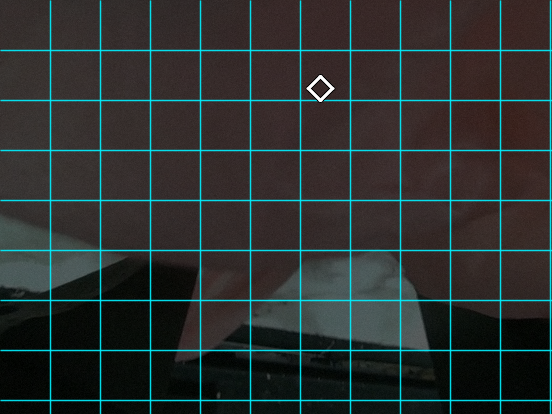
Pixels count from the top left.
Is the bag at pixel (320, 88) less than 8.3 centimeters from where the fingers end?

Yes

